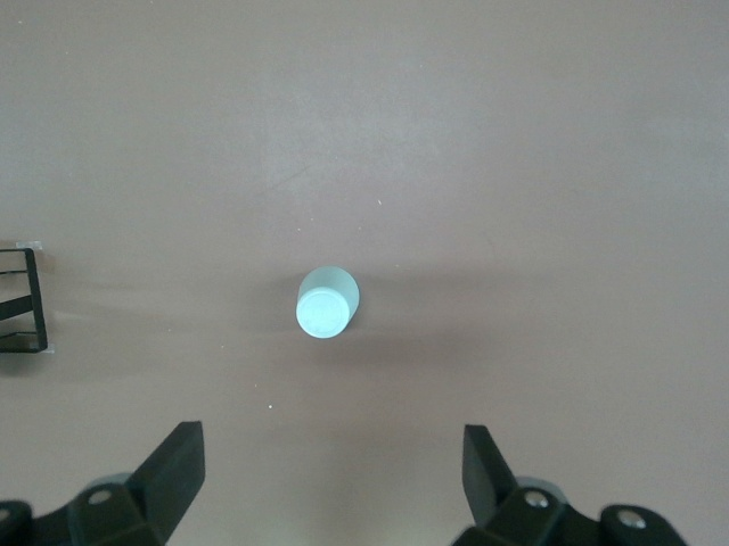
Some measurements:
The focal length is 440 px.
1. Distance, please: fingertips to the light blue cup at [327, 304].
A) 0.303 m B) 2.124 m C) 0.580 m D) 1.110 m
A
